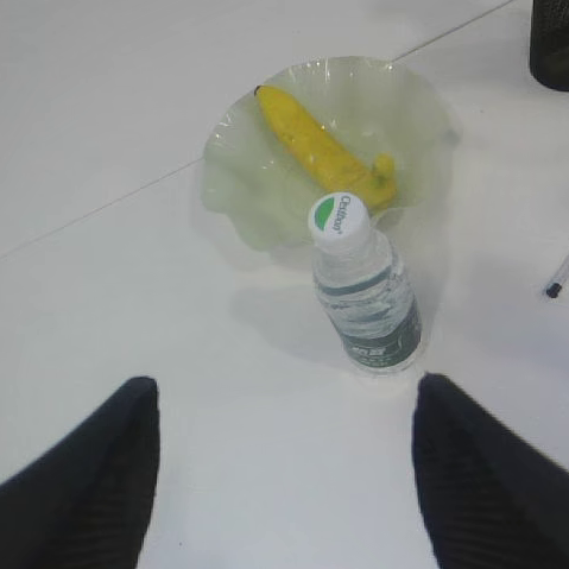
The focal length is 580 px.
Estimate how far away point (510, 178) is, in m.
0.50
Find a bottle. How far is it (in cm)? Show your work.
Position in the image: (364, 292)
Edge pixels: (322, 303), (402, 263)
Span in the image = √((402 − 322)² + (303 − 263)²) = 89 px
Physical span ≈ 5.3 cm
Depth = focal length × physical span ÷ span in the image = 580 × 5.3 ÷ 89 = 34.5 cm
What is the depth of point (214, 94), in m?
0.67
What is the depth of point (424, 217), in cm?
50.3
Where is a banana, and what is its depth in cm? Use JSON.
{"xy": [333, 165], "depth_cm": 50.6}
